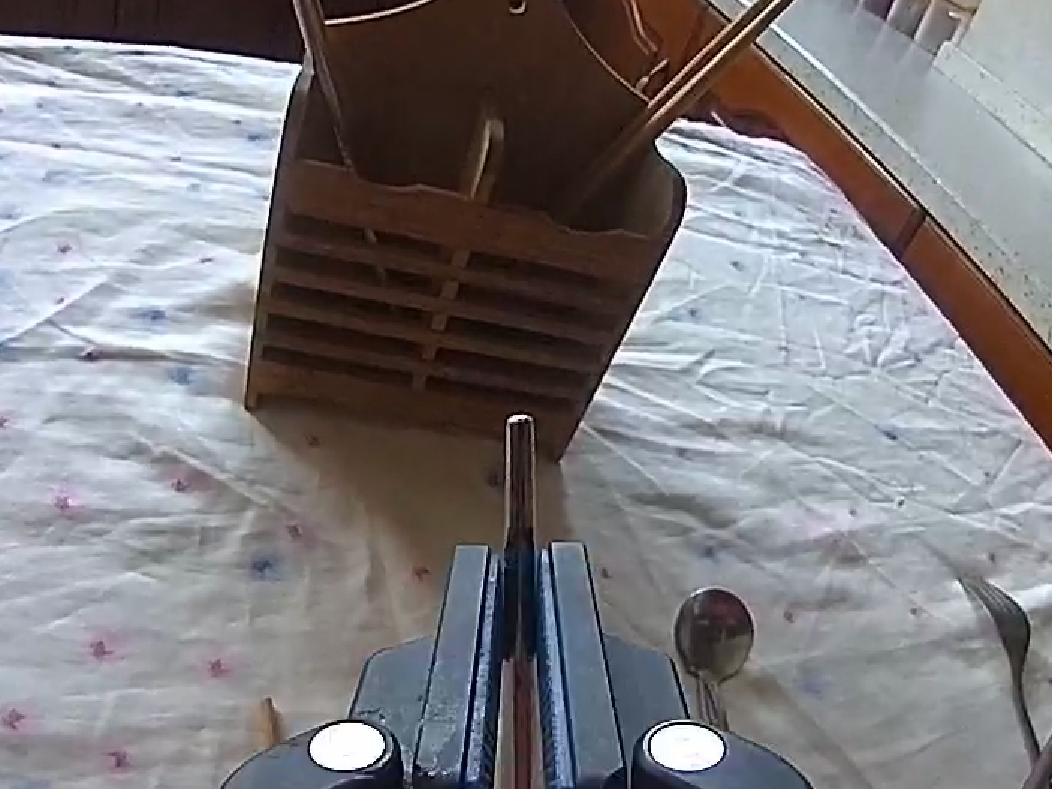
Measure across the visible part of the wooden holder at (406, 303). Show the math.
True size ≈ 14.6 cm
Edge pixels: (265, 236), (631, 322)
Apparent size = √((631 - 265)² + (322 - 236)²) = 376 px
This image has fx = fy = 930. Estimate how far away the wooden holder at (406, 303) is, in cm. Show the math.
Depth = focal length · true size / apparent size = 930 · 14.6 / 376 = 36.1 cm
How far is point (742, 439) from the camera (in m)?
0.463
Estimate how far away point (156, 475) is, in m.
0.334
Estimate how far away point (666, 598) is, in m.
0.366
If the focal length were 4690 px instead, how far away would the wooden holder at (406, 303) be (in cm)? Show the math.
Depth = focal length · true size / apparent size = 4690 · 14.6 / 376 = 182.1 cm
